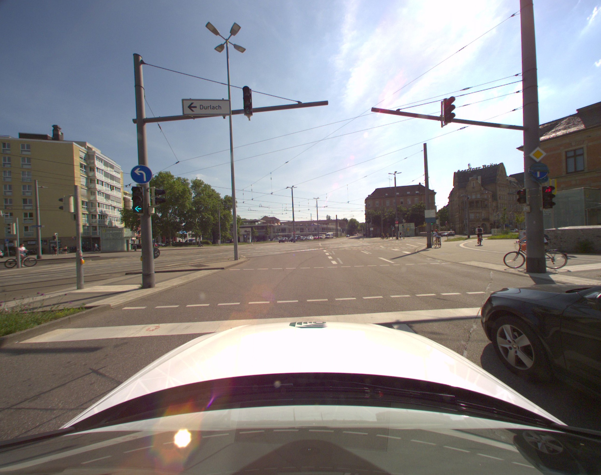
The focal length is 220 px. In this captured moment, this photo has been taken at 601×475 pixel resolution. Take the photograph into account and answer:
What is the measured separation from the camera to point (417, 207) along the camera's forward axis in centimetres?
7720

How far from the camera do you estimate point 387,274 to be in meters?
8.80

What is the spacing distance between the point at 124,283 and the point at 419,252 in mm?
18942

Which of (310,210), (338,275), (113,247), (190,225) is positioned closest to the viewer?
(338,275)

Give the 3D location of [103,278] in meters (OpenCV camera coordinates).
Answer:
(-8.94, 1.85, 10.01)

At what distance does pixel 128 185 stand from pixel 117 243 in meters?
32.3

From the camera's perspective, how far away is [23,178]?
4493 centimetres

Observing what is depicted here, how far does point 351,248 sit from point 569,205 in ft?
58.3

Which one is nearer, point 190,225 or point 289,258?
point 289,258

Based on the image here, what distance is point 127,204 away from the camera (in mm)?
67654

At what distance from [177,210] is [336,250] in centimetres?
5195

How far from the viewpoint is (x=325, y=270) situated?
10314 millimetres

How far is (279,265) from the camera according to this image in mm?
12244

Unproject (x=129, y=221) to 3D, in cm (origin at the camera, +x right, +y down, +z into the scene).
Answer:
(-4076, -333, 5218)

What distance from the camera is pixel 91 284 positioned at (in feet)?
27.9

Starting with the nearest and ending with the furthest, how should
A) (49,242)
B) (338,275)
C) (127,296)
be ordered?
(127,296)
(338,275)
(49,242)

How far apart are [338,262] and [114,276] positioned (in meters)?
11.2

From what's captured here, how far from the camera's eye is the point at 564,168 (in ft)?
79.0

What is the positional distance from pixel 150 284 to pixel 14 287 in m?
6.28

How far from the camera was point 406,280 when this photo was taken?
752 centimetres

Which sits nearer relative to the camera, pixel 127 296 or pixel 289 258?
pixel 127 296

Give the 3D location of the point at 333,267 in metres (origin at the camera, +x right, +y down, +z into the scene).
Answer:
(1.42, 1.55, 11.17)
